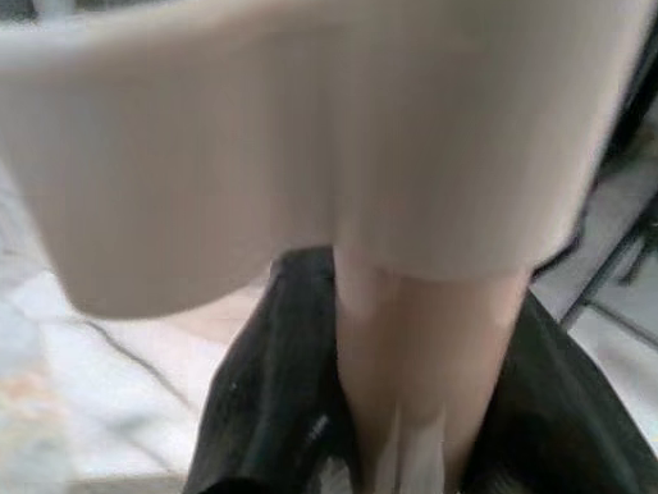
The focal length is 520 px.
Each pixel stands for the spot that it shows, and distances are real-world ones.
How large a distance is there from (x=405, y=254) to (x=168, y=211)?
2.8 centimetres

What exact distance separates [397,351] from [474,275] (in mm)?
13

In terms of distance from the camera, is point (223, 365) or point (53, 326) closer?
point (223, 365)

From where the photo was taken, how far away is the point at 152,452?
793mm

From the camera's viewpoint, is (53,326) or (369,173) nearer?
(369,173)

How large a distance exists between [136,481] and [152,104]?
0.84m

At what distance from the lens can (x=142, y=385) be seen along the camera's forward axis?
87.1cm

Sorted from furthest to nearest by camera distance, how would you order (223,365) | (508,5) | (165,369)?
(165,369)
(223,365)
(508,5)

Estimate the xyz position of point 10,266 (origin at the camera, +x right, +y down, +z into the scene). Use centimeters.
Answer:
(-66.3, 4.2, 105.3)

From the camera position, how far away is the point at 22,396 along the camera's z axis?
0.84 m

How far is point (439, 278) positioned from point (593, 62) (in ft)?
0.09

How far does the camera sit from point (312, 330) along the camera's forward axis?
6.5 cm

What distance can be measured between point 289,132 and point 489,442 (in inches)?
1.72

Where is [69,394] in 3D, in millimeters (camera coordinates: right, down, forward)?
(-435, 249, 849)

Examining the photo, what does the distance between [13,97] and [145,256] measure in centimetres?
2.2

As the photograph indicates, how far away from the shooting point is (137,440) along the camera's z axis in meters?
0.80

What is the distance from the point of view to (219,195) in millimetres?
61

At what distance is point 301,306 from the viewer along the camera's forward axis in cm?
6.8

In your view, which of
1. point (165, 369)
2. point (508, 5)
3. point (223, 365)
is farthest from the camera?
point (165, 369)

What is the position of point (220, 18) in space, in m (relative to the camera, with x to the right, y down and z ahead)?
(-0.011, -0.024, 0.054)

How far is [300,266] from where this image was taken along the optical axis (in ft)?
0.25

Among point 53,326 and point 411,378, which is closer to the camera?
point 411,378

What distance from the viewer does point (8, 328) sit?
93.5cm
